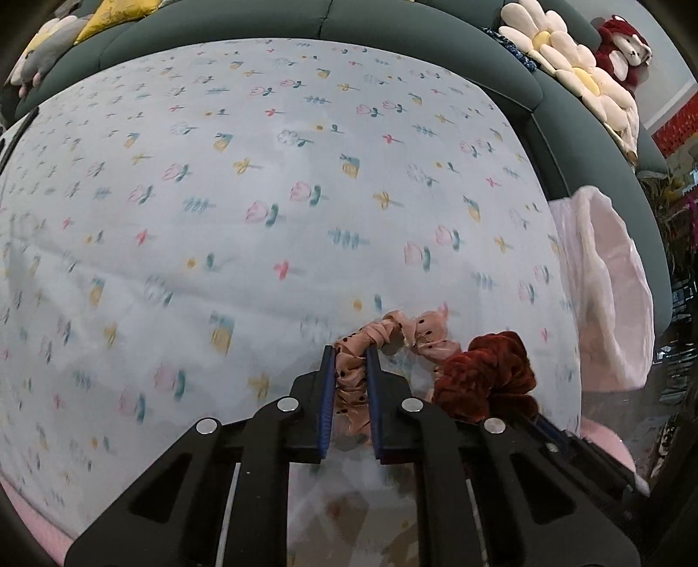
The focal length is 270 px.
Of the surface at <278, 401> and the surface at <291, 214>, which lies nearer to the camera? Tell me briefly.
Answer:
The surface at <278, 401>, I think.
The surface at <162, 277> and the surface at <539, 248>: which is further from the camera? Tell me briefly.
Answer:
Looks like the surface at <539, 248>.
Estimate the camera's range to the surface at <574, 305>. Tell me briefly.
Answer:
That's 17.9 centimetres.
